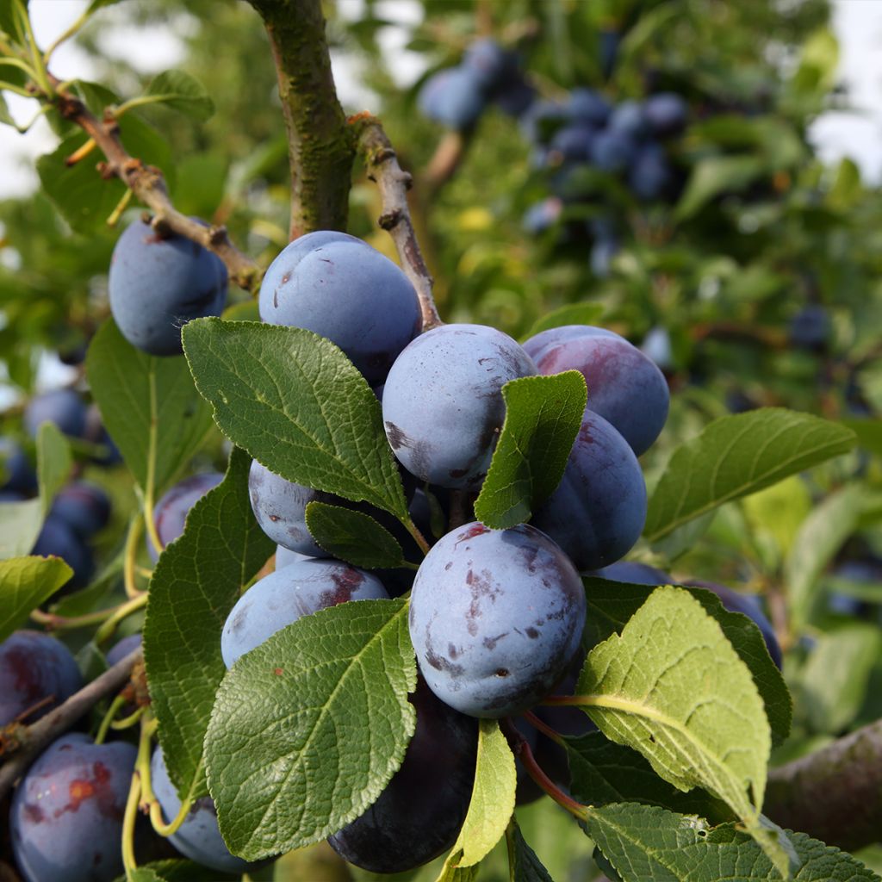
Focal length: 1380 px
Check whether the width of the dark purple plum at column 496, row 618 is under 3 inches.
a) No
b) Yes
b
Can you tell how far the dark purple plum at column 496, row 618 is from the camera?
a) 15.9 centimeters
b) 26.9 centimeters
b
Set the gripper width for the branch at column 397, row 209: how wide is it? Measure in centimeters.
0.6 centimeters
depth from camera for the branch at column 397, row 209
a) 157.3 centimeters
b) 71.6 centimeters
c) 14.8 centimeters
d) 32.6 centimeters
d
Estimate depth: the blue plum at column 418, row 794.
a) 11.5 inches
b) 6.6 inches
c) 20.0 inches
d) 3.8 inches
a
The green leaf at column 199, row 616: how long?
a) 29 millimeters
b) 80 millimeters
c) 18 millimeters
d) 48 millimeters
b
